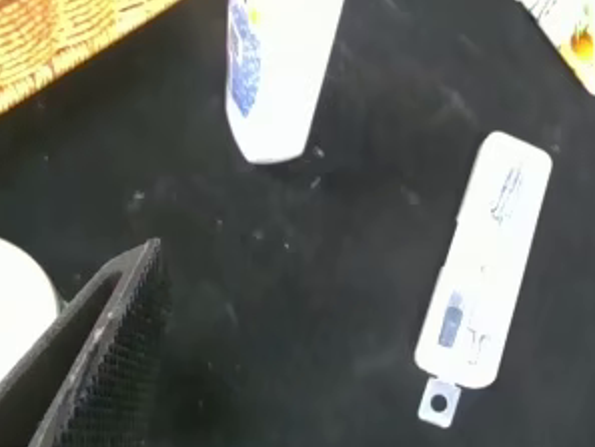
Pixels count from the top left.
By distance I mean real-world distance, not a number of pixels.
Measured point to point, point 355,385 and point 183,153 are 13.2 cm apart.
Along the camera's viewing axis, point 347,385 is 27.1 cm out.
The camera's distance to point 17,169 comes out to 29.5 cm.
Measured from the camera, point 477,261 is 29.8 cm away.
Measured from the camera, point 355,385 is 27.1 cm away.
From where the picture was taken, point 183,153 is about 30.7 cm away.
